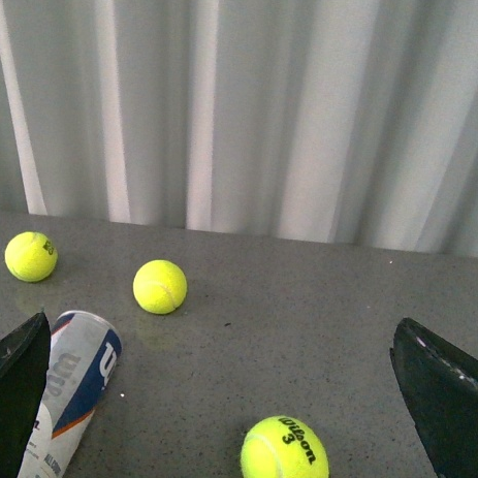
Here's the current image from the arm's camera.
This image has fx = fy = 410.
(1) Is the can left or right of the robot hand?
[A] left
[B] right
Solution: [A]
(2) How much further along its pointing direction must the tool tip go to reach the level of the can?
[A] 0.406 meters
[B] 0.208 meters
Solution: [B]
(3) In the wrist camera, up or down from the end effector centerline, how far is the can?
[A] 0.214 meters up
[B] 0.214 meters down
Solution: [B]
